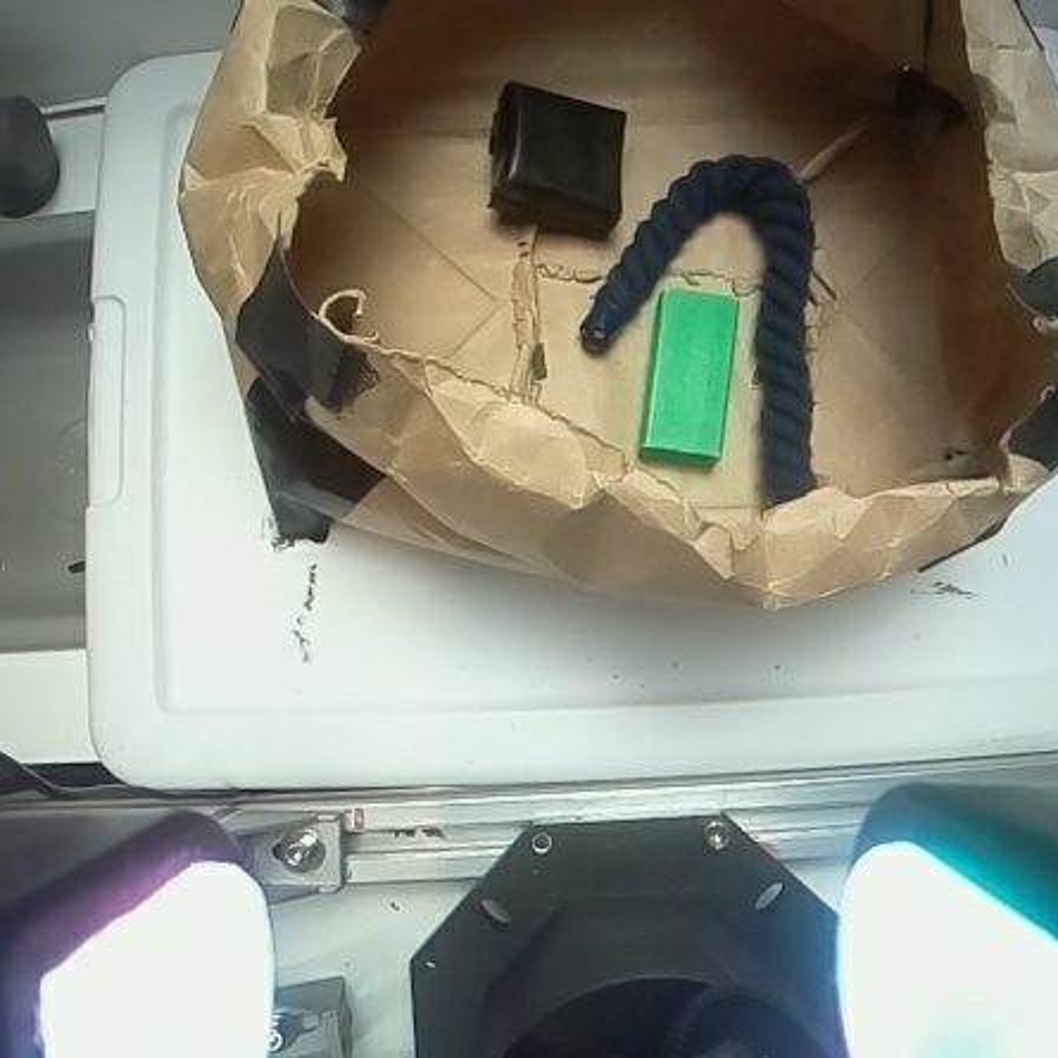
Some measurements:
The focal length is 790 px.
For a two-finger grasp, how wide is the black box at (562, 160)? No need to be exact. -> 48 millimetres
Along the viewing direction, how far away is the black box at (562, 160)? No need to be exact. -> 270 millimetres
